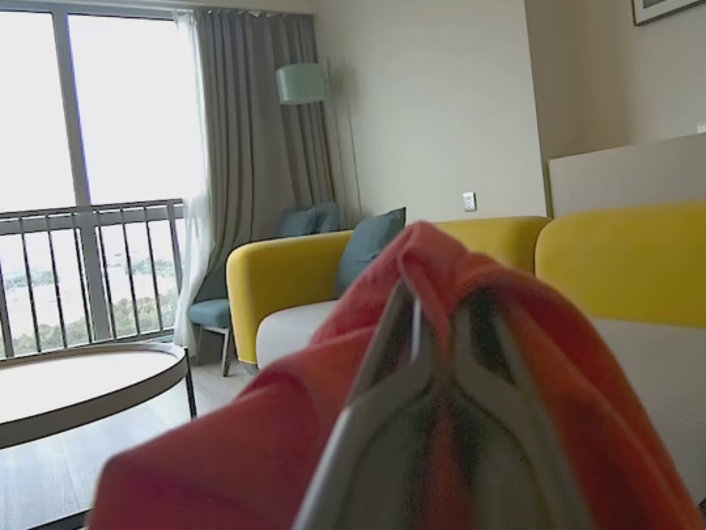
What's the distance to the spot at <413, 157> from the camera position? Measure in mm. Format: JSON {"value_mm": 3128}
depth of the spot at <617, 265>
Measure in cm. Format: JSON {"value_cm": 172.4}
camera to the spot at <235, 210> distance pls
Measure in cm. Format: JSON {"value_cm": 364.8}
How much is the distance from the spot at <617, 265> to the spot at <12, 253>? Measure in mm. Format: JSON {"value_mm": 2960}
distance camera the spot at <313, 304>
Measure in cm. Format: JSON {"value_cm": 294.4}
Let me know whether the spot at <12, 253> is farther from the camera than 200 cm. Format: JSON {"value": true}
